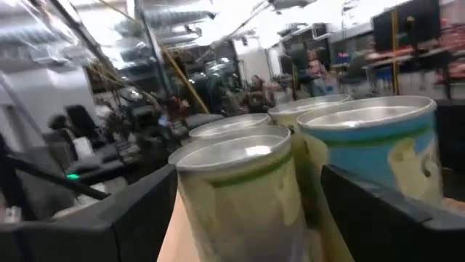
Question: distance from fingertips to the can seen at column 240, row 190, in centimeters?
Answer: Approximately 1.1 centimeters.

